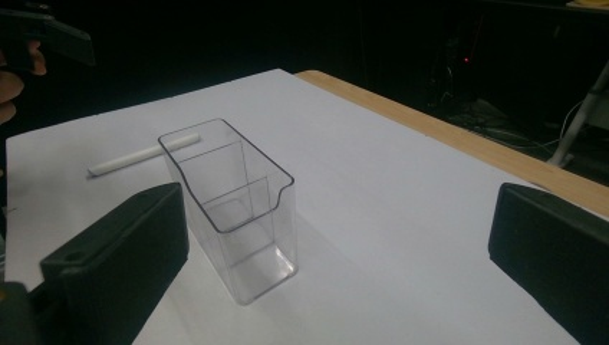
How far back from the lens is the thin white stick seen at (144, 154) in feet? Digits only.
1.4
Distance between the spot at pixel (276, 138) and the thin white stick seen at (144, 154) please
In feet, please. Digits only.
0.6
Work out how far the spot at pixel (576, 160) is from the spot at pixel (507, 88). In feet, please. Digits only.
1.7
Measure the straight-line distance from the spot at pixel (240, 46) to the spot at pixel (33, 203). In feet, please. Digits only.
2.8
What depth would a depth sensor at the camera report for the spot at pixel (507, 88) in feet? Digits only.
6.0
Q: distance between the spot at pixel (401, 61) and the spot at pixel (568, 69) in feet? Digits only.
2.6
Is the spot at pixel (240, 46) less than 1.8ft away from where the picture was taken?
nope
